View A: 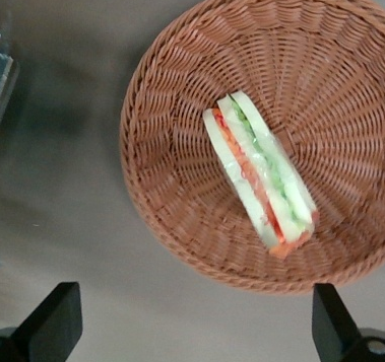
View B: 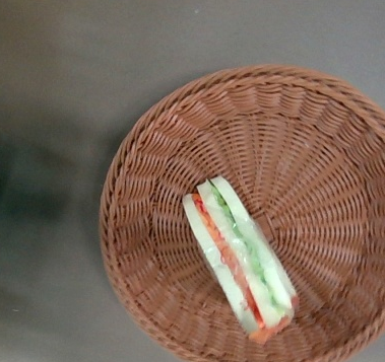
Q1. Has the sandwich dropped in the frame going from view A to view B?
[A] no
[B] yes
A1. B

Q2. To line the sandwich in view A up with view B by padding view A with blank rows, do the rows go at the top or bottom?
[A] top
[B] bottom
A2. A

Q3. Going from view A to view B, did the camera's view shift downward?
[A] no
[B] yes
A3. A

